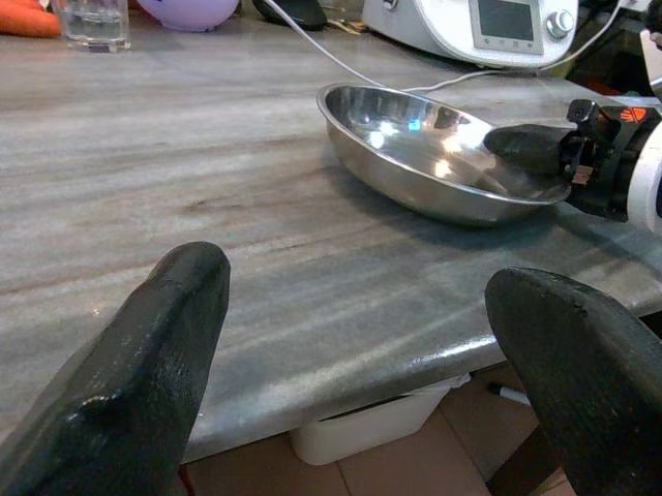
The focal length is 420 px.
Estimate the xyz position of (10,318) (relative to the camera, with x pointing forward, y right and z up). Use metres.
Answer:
(0.138, -0.107, -0.024)

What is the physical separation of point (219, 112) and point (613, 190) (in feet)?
0.849

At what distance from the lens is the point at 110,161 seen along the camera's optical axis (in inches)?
8.94

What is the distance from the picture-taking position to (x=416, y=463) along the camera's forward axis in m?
0.899

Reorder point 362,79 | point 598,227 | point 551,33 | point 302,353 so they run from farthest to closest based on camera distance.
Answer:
1. point 551,33
2. point 362,79
3. point 598,227
4. point 302,353

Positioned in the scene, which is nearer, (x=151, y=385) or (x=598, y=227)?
(x=151, y=385)

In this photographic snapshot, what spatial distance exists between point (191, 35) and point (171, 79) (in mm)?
156

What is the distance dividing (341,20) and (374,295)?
2.072 feet

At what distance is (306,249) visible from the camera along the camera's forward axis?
0.620 ft

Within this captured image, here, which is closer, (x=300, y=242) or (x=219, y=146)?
(x=300, y=242)

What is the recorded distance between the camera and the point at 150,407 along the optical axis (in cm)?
6.1

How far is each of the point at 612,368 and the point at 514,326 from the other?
1.12 inches

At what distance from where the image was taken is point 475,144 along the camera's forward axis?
11.72 inches

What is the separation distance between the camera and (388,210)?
0.226m

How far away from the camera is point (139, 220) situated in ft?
0.621

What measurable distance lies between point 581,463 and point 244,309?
11.5cm

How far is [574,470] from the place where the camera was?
0.070m

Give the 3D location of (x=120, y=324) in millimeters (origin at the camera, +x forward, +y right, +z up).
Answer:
(65, -33, -12)

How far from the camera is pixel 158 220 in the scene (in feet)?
0.627

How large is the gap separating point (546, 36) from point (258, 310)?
621 millimetres

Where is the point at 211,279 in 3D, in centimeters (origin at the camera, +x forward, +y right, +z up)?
(8.5, -2.5, -0.7)

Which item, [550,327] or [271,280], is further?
[271,280]

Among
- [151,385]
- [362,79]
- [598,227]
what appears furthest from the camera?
[362,79]
